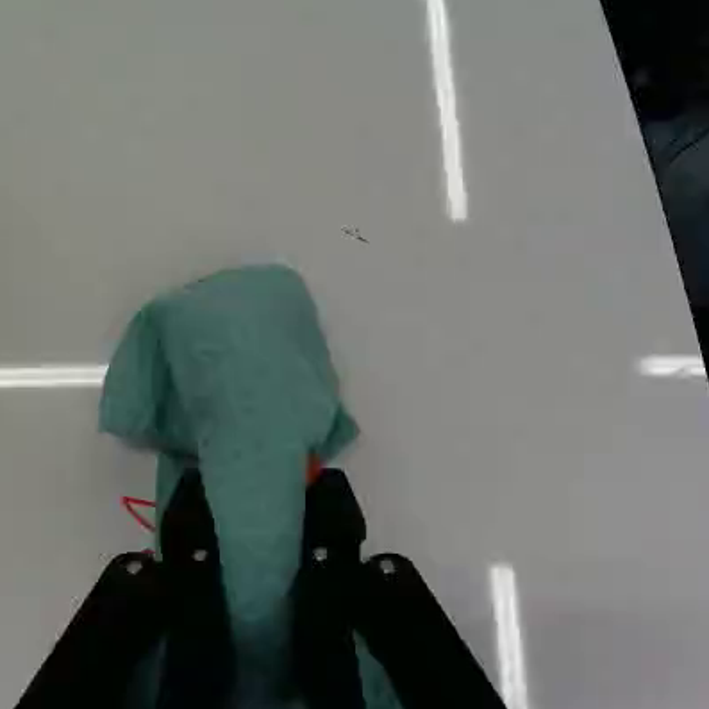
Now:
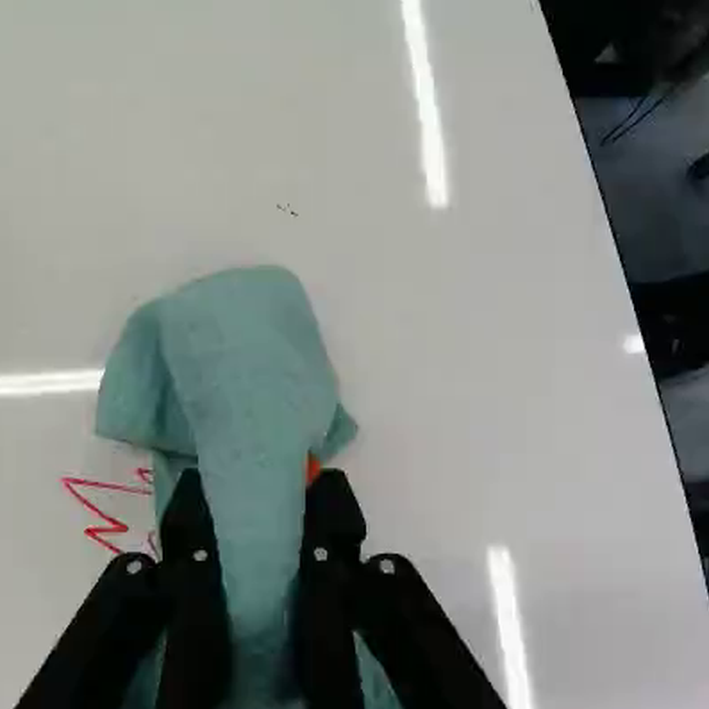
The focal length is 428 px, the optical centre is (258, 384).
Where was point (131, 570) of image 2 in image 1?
on the gripper
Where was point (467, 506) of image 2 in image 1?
[530, 546]
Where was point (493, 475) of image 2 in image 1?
[558, 516]
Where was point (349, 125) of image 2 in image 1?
[418, 150]
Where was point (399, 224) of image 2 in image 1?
[467, 252]
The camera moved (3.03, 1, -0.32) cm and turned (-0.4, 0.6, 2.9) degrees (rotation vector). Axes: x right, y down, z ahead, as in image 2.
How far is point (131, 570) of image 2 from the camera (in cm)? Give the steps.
Same point in image 1: it moves with the camera, so can't triangulate
Estimated depth ≈ 12.3 cm
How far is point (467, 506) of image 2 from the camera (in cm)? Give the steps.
Same point in image 1: (530, 546)
Lens distortion: small
Without the rotation = (530, 546) rotated by (0.4, -0.6, -2.9) degrees = (531, 528)
Shift in x = 531 - 467 = 64 px
Pixels from centre = 531 - 258 = 273 px
Depth = (focal length * move right - pixels from centre * move ahead) / shift = (428 * 3.03 - 273 * (-0.32)) / 64 = (1296.84 - (-87.36)) / 64 = 1384.2 / 64 = 21.6 cm
